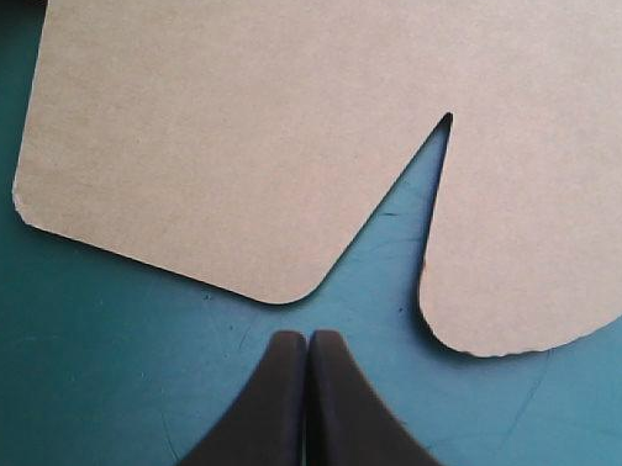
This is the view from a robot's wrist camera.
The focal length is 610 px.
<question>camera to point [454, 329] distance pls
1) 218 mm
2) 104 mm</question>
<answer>1) 218 mm</answer>
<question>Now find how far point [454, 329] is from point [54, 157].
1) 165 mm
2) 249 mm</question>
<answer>1) 165 mm</answer>
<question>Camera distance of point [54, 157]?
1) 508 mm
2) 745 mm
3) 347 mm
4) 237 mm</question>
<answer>4) 237 mm</answer>
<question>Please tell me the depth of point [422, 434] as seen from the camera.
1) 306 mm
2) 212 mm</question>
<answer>2) 212 mm</answer>
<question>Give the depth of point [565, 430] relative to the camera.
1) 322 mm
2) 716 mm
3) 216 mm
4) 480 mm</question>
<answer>3) 216 mm</answer>
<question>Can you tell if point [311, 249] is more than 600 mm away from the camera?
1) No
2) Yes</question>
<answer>1) No</answer>
